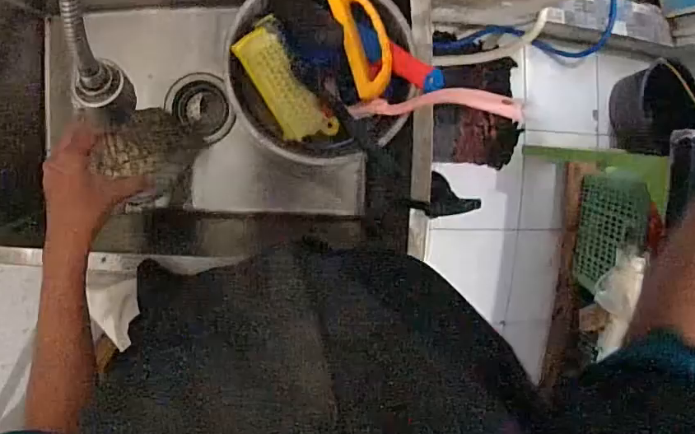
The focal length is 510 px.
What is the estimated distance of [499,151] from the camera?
1391 millimetres

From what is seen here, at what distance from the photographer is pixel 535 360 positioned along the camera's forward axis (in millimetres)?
1474

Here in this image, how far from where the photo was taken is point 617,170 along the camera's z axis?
117.5 cm

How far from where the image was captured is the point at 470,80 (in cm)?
132.3

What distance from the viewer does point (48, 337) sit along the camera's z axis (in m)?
0.387

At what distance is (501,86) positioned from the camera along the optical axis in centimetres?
135.4

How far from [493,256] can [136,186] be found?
119.0 cm

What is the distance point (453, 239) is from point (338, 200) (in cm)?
73.9

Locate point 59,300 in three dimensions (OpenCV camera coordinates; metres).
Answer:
(-0.257, 0.081, 0.402)

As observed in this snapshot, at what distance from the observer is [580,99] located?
1.409 metres

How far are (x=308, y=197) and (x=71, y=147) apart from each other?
43.6cm

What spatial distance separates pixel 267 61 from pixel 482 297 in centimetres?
119.1

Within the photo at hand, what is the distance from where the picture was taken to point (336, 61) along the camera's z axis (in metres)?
0.533

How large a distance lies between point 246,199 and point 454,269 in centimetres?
82.7

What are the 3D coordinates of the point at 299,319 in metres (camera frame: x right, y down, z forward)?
(-0.038, 0.085, 0.417)

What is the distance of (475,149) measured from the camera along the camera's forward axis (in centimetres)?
139.6

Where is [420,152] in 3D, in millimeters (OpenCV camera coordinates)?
(87, -73, 585)
